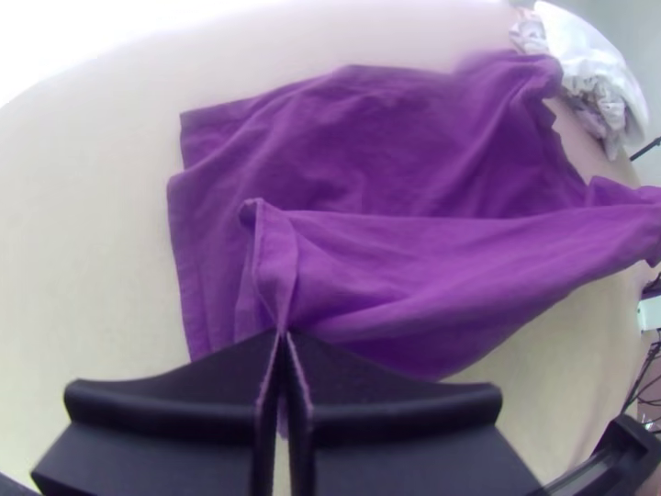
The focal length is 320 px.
The z-distance from the camera to the spot at pixel [107, 360] is 7.0 in.
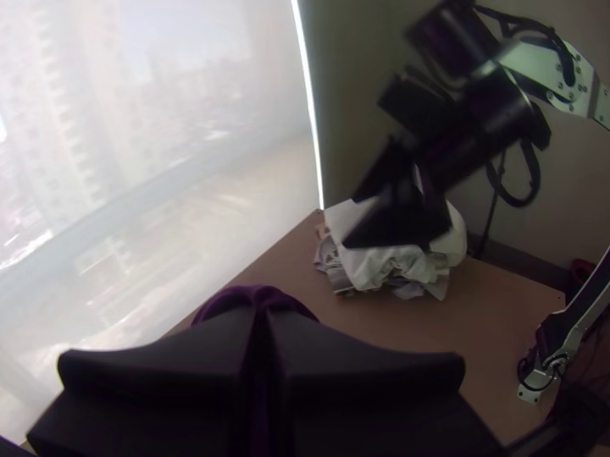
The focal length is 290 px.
The z-distance from the camera to the spot at pixel [191, 190] is 29.4 in.
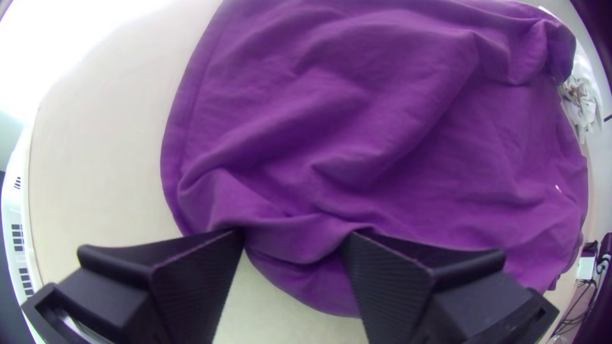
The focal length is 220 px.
The z-distance from the camera to the spot at pixel [445, 121] is 4.6 in.
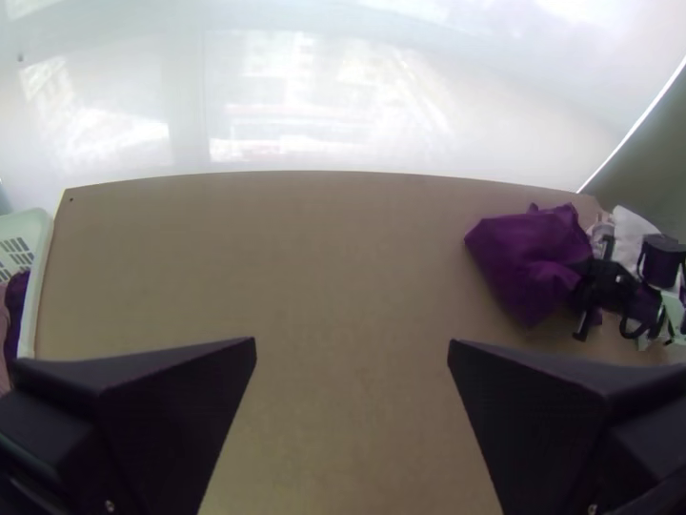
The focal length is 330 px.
The z-distance from the camera to the spot at pixel [616, 208] is 22.0 in.
